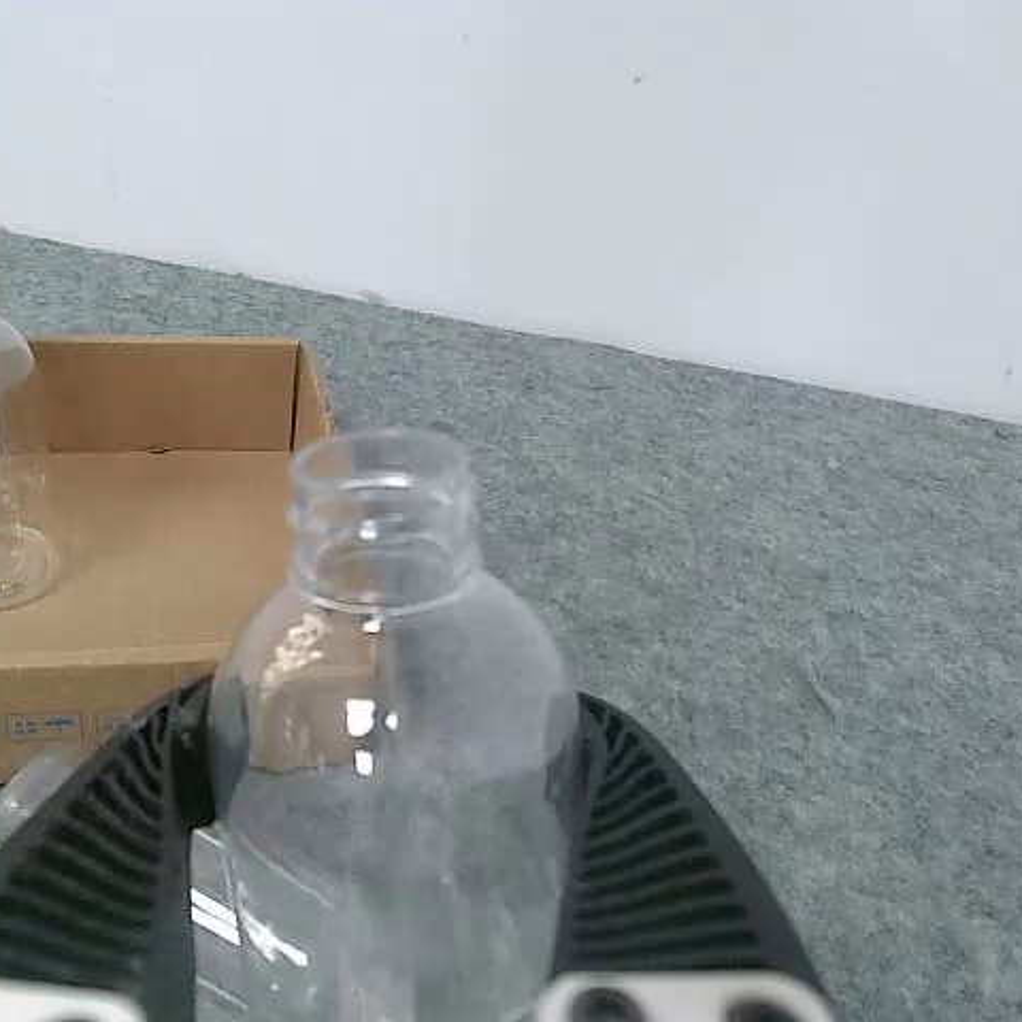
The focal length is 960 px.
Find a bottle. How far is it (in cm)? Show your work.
Pixel: (397, 712)
Endpoints: (211, 726), (575, 726)
Size in pixels = 575 − 211 = 364 px
Physical size ≈ 4.4 cm
Distance from the camera = focal length × physical size / size in pixels = 960 × 4.4 / 364 = 11.6 cm
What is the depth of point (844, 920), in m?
0.361
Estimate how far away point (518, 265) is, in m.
0.613
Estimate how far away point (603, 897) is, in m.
0.090
